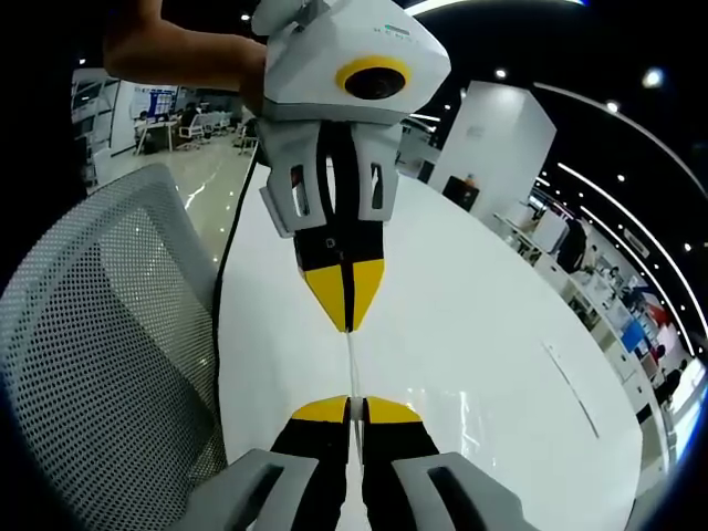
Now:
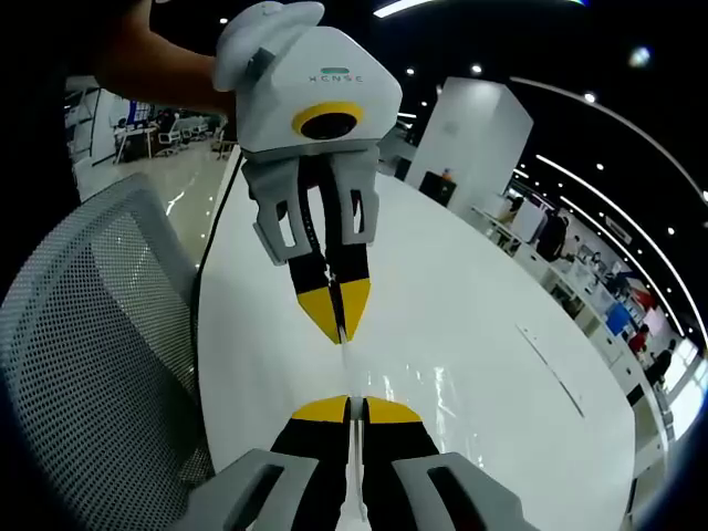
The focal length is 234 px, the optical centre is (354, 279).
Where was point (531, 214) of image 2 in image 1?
[553, 223]
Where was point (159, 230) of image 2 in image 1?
[176, 221]
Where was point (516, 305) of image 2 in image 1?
[539, 319]
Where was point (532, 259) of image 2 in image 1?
[552, 270]
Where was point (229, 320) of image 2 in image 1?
[247, 323]
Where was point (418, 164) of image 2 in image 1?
[442, 168]
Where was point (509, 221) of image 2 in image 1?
[531, 230]
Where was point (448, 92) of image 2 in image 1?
[472, 96]
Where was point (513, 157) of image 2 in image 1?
[536, 165]
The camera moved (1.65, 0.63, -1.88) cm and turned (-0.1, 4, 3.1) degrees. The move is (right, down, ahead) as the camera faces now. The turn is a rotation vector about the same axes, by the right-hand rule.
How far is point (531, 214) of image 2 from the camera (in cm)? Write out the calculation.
Same point in image 1: (553, 223)
Lens distortion: too large to triangulate
Depth: about 145.9 cm
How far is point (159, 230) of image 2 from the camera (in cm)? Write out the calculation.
Same point in image 1: (176, 221)
Lens distortion: too large to triangulate
Depth: about 19.7 cm
